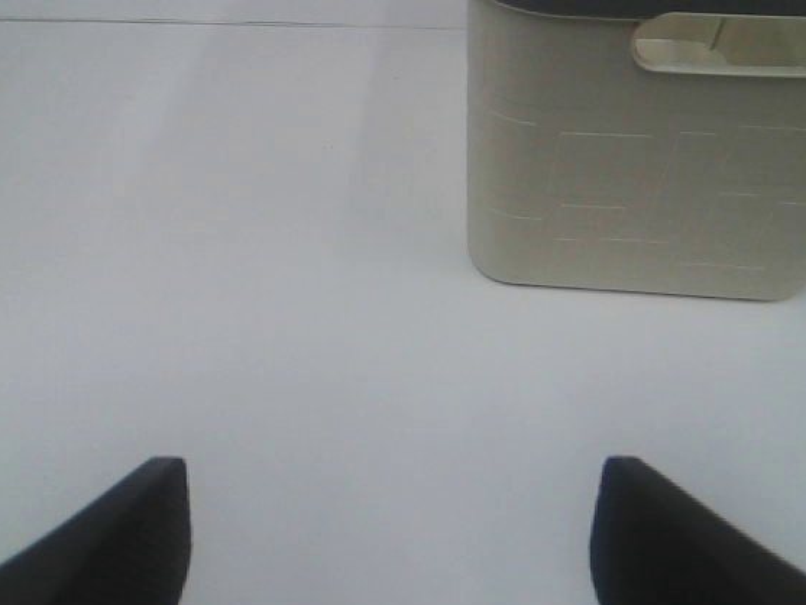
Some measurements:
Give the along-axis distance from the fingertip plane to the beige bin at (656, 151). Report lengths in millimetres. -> 280 mm forward.
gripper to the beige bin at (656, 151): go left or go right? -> Right for the beige bin at (656, 151).
